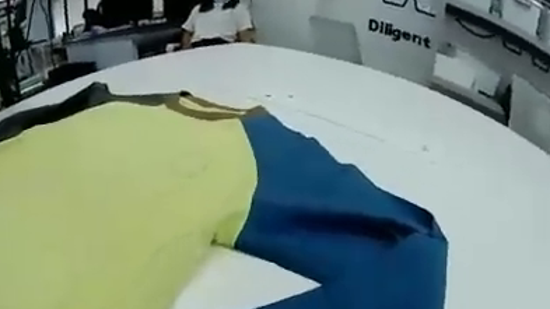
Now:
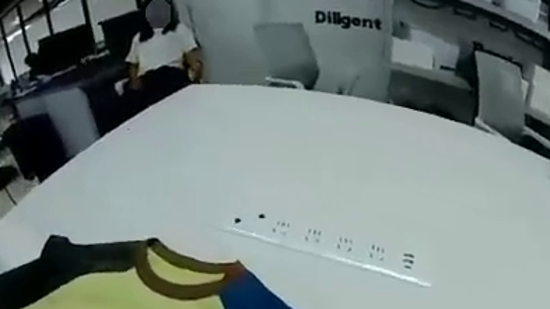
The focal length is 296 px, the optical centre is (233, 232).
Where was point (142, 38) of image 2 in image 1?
[201, 9]
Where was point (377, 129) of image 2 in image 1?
[405, 91]
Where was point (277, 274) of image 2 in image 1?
[298, 123]
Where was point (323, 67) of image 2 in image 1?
hidden
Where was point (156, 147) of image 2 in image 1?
[202, 62]
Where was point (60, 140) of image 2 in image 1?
hidden
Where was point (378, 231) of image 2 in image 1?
[396, 128]
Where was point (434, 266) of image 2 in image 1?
[449, 160]
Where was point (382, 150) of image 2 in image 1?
[407, 99]
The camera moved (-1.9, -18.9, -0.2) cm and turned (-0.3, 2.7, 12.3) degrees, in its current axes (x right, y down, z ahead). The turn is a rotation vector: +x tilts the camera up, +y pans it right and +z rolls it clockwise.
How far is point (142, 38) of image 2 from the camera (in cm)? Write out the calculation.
In image 1: (201, 9)
Lens distortion: too large to triangulate
Depth by eye ≈ 168.9 cm
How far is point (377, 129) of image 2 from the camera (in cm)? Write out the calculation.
In image 1: (405, 91)
Lens distortion: too large to triangulate
Depth by eye ≈ 58.3 cm
